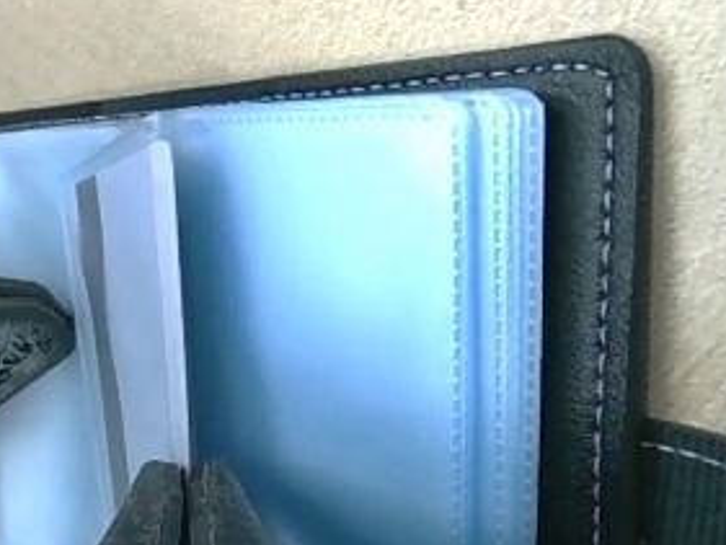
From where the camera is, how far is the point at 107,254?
0.170 meters

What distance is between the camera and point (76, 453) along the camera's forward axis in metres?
0.192

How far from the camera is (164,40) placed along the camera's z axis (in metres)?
0.168

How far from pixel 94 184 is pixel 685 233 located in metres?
0.101

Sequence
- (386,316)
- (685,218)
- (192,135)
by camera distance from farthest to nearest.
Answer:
(192,135)
(386,316)
(685,218)

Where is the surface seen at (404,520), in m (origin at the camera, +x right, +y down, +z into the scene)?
(0.005, 0.033, 0.136)

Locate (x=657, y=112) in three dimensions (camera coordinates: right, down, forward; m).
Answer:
(0.030, -0.016, 0.114)

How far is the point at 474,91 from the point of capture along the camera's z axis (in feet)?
0.410

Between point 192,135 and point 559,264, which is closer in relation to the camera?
point 559,264

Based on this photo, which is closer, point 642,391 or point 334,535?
point 642,391

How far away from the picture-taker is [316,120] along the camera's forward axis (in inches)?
5.45

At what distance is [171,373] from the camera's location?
0.155 metres

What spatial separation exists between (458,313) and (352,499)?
0.033 m

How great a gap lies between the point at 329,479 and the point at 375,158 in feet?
0.150

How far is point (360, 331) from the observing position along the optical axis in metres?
0.138

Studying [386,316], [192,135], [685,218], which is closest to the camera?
[685,218]

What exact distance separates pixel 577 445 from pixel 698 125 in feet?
0.122

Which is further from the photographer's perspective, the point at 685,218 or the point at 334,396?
the point at 334,396

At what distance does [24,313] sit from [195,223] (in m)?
0.046

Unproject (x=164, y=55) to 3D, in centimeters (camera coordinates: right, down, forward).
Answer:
(-3.3, -3.6, 16.9)

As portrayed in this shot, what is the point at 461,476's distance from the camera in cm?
12.9

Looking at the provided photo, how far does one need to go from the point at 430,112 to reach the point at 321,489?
0.182ft

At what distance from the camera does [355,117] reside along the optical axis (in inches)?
5.27
